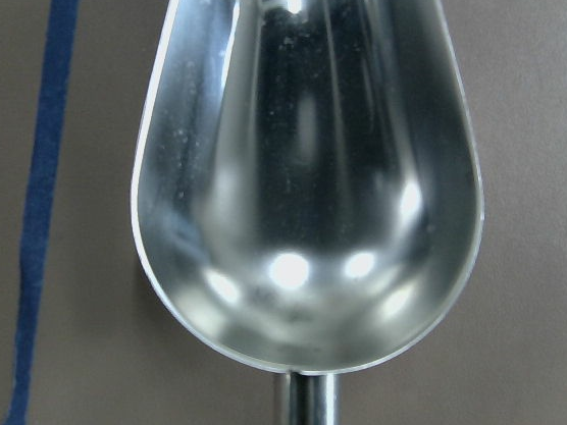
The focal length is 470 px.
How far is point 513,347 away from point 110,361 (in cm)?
15.2

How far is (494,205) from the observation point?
17.8cm

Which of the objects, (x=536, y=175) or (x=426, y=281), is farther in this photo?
(x=536, y=175)

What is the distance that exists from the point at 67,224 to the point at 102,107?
44mm

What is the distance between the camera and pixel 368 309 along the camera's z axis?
0.475 feet

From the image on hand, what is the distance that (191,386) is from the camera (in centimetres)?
17.6

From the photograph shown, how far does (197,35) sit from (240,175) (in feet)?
0.164

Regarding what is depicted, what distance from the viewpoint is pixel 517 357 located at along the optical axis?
0.182 meters

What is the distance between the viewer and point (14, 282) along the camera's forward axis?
170 mm

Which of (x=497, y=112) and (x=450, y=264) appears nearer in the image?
(x=450, y=264)

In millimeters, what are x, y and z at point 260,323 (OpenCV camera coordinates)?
(-7, 33, 140)

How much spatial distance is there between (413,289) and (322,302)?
0.095 ft

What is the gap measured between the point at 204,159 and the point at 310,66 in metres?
0.048

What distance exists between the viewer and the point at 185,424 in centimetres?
17.6

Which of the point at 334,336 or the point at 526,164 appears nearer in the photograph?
the point at 334,336

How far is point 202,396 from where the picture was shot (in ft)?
0.578

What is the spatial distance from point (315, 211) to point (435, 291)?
0.045 meters

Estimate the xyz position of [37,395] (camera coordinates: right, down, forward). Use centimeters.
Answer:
(-9.2, 6.8, 17.3)

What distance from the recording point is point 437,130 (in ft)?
0.534

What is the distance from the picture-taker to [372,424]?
0.180 metres

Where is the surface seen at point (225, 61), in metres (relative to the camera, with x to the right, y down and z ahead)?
(-0.019, -0.051, 0.158)
